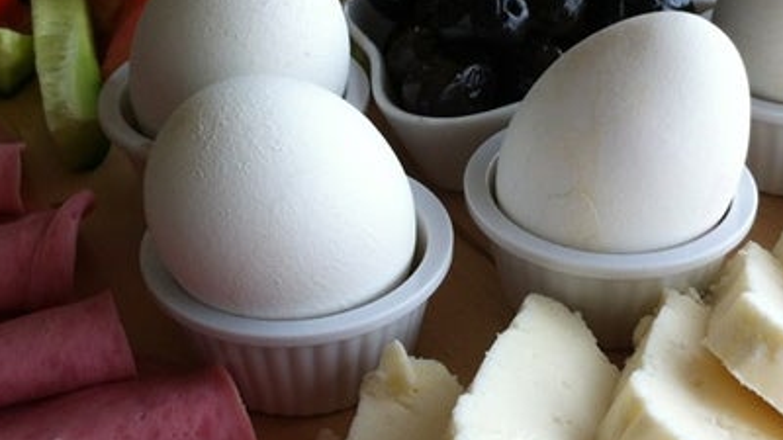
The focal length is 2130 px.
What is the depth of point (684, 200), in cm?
47.3
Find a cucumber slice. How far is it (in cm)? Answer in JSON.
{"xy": [67, 71], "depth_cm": 57.0}
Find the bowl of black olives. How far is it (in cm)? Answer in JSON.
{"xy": [484, 30], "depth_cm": 52.7}
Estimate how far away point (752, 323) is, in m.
0.440
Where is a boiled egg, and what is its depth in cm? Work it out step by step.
Pixel: (278, 200)
Edge pixels: (151, 149), (412, 255)
Apparent size = √((412 - 151)² + (255 - 149)²) = 282 px
Real size ≈ 6.0 cm
Distance from the camera = focal length · real size / apparent size = 2130 · 6.0 / 282 = 45.3 cm
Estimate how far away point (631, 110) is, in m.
0.466
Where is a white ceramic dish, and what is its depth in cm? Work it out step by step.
Pixel: (320, 341)
Edge pixels: (206, 356), (441, 282)
Apparent size = √((441 - 206)² + (356 - 282)²) = 246 px
Real size ≈ 5.4 cm
Distance from the camera = focal length · real size / apparent size = 2130 · 5.4 / 246 = 46.8 cm
